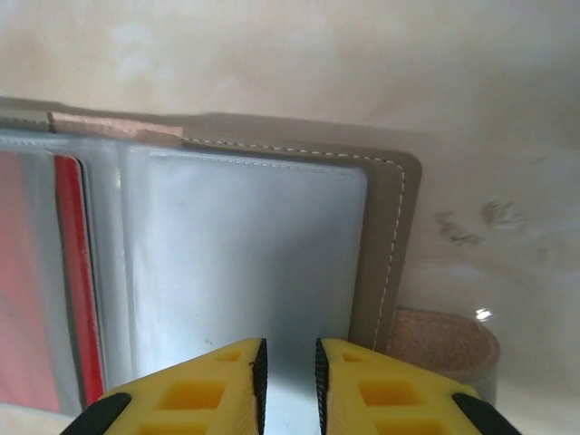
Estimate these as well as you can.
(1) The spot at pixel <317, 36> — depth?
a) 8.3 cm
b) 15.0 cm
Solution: a)
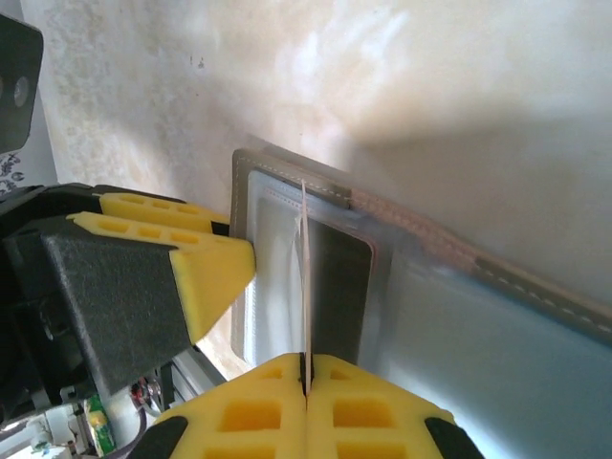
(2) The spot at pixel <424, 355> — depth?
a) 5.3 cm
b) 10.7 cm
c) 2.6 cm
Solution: b)
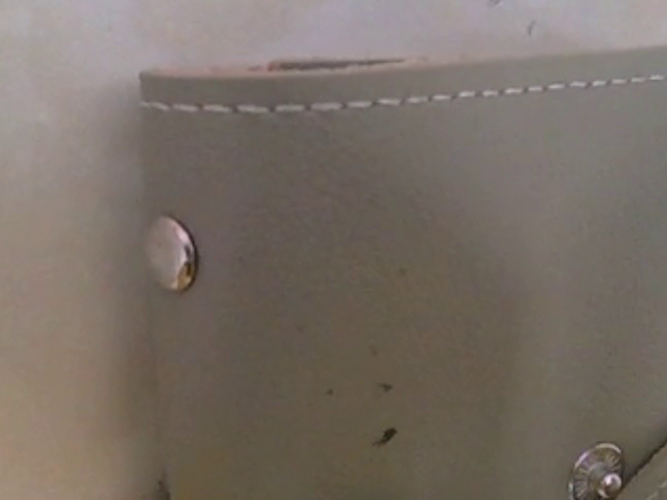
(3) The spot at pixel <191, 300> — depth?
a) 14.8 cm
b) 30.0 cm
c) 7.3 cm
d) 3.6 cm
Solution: c)
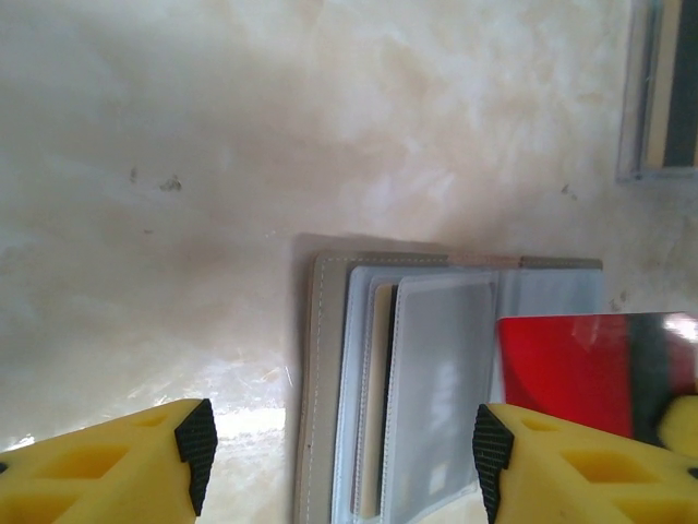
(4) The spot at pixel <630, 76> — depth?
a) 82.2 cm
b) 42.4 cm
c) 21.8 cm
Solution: c)
